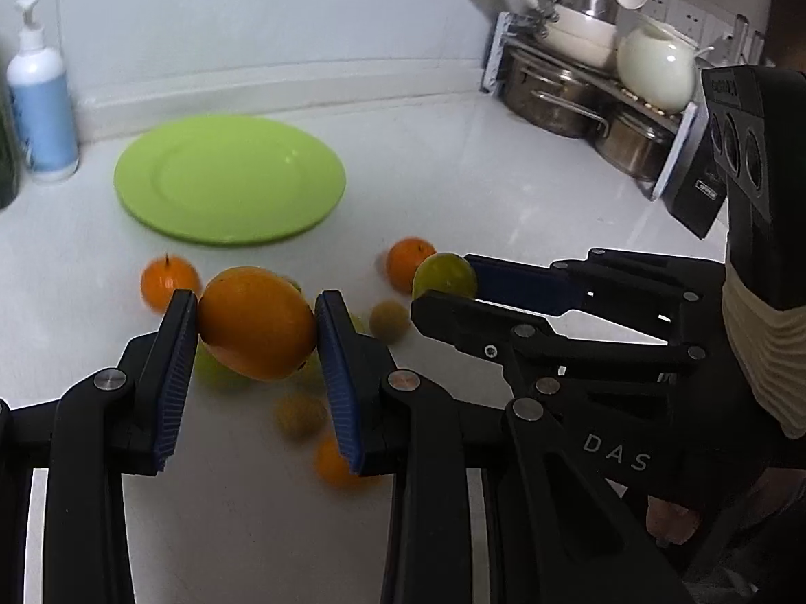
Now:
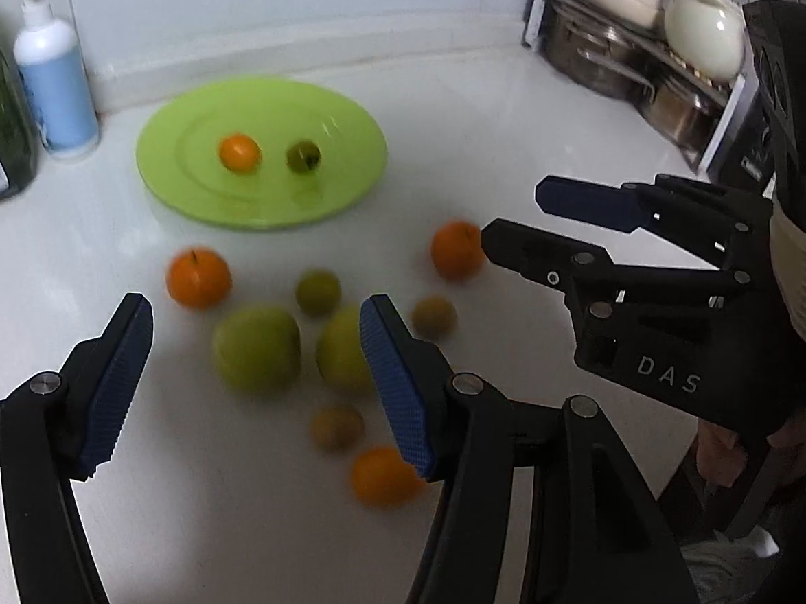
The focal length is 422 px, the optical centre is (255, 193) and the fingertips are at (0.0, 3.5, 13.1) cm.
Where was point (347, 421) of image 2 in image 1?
[311, 412]
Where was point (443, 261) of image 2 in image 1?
[397, 273]
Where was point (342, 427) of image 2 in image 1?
[306, 417]
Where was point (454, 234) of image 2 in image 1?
[409, 248]
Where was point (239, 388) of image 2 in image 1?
[206, 382]
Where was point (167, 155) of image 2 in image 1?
[143, 179]
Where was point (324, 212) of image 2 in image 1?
[286, 231]
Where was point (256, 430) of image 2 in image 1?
[224, 421]
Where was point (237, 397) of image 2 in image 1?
[204, 390]
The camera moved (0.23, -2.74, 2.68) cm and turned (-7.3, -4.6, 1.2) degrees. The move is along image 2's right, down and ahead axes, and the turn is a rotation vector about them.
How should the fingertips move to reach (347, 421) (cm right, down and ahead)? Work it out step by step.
Match in image 1: (311, 412)
Lens distortion: too large to triangulate
Estimated depth ~ 18.7 cm
Right of the camera ~ 4.6 cm
Down from the camera ~ 11.5 cm
From the fingertips = (right, down, depth) - fingertips = (4.6, 11.5, 18.7) - (0.0, 3.5, 13.1) = (4.6, 8.0, 5.6) cm
Between the fingers? no
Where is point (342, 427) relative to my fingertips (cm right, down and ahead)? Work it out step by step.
Match in image 1: (306, 417)
Lens distortion: too large to triangulate
Estimated depth ~ 18.5 cm
Right of the camera ~ 4.3 cm
Down from the camera ~ 11.7 cm
From the fingertips = (right, down, depth) - fingertips = (4.3, 11.7, 18.5) - (0.0, 3.5, 13.1) = (4.3, 8.2, 5.4) cm
Between the fingers? no
